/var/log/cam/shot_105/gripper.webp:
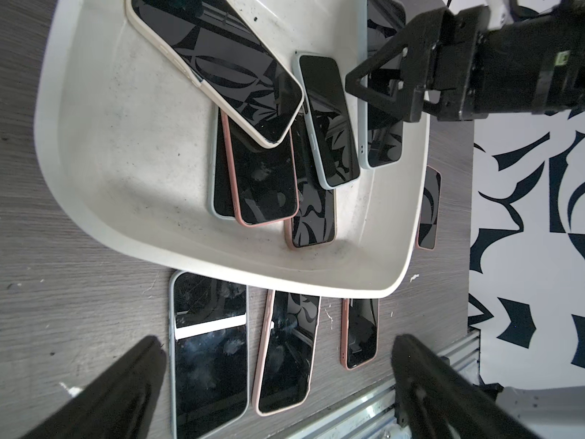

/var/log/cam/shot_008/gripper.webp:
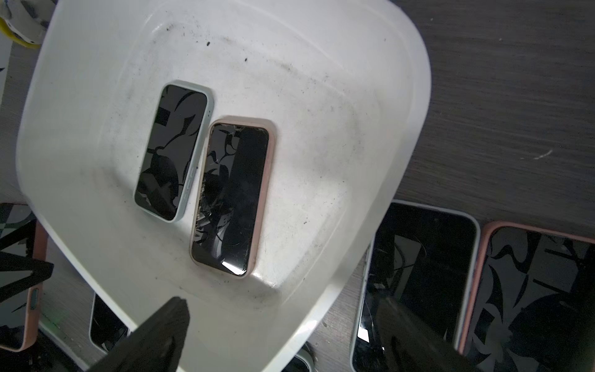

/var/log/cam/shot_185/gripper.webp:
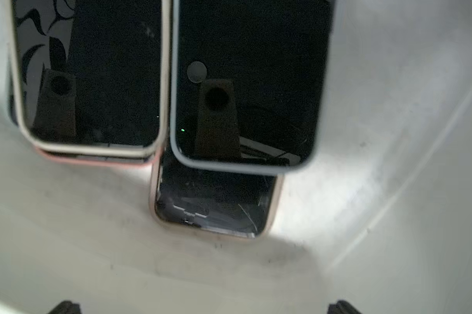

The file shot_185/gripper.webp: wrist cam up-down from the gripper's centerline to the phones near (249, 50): up 3.0 inches
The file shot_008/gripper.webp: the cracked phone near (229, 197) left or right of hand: left
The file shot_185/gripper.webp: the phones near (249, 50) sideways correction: right 0.6 inches
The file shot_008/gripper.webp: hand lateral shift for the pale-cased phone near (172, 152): left 5.5 inches
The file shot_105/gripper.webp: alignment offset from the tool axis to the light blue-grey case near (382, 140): right 4.5 inches, up 1.4 inches
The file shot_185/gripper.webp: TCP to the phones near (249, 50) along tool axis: 2.8 inches
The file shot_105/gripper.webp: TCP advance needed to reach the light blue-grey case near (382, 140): 7.6 inches
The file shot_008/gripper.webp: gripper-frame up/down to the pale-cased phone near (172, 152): up 0.5 inches
